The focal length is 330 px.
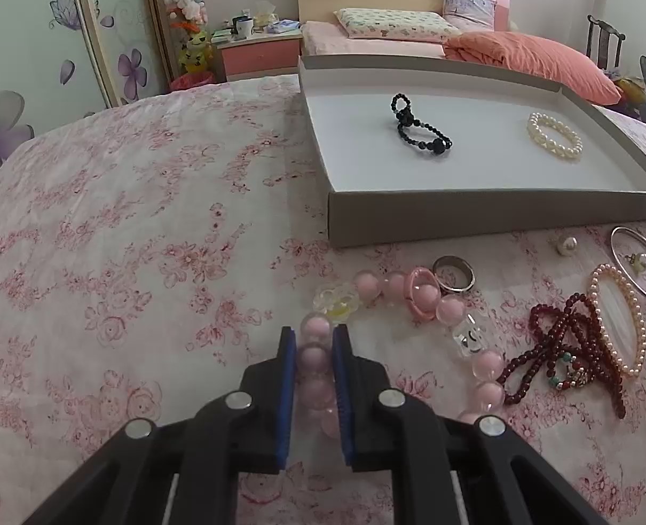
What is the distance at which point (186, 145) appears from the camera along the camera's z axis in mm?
230

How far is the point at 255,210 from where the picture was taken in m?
0.180

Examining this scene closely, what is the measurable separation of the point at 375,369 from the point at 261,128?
21.2 centimetres

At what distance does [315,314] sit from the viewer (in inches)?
5.39

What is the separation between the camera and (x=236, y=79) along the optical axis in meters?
1.635

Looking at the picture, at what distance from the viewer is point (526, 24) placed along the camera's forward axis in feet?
5.607

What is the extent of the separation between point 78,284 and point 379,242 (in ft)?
0.552

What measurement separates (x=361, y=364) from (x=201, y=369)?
2.76 inches

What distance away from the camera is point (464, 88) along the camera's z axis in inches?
11.36

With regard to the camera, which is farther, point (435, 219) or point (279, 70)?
point (279, 70)

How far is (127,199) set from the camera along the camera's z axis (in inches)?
7.55

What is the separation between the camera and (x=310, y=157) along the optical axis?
0.692ft

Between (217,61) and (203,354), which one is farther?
(217,61)

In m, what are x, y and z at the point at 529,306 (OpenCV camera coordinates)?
(0.103, 0.022, 0.139)

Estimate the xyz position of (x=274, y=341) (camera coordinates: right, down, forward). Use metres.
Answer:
(-0.020, 0.032, 0.132)

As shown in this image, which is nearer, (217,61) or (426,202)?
(426,202)

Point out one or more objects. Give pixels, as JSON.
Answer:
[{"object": "big pink bead bracelet", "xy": [422, 308]}]

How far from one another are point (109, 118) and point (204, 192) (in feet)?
0.741
